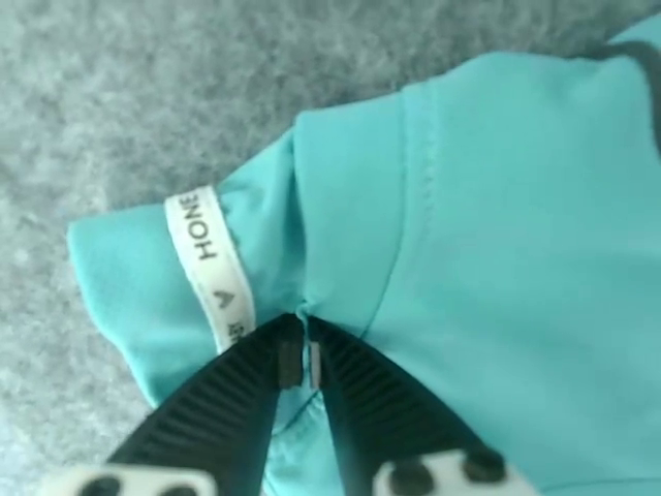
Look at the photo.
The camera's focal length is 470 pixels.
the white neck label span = 3.6 cm
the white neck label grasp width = 1.1 cm
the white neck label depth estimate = 9.8 cm
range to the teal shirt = 9.9 cm
